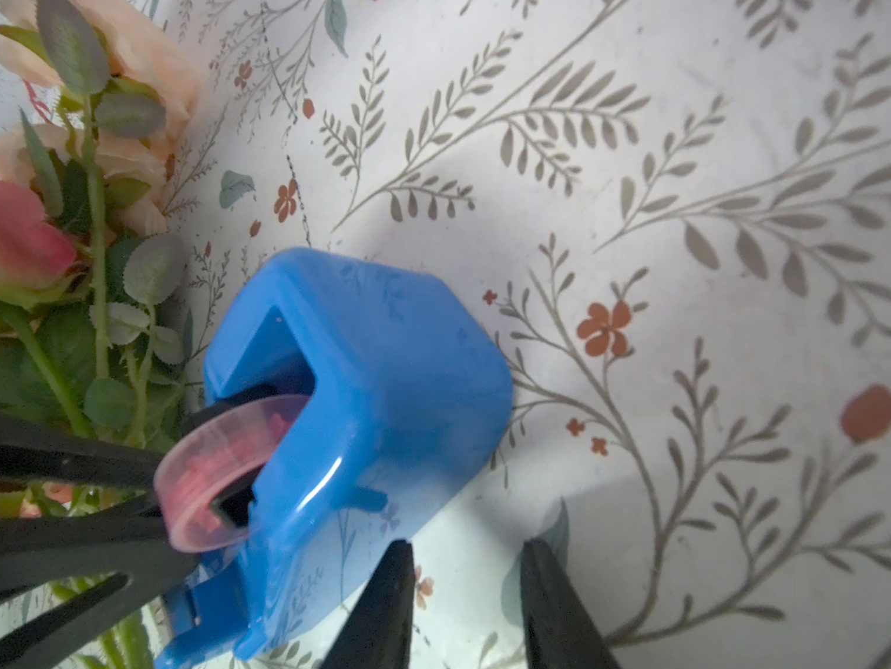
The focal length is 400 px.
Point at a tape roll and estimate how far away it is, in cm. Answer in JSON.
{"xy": [224, 452], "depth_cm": 8.0}
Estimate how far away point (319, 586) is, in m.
0.100
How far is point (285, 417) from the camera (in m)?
0.086
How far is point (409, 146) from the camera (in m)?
0.133
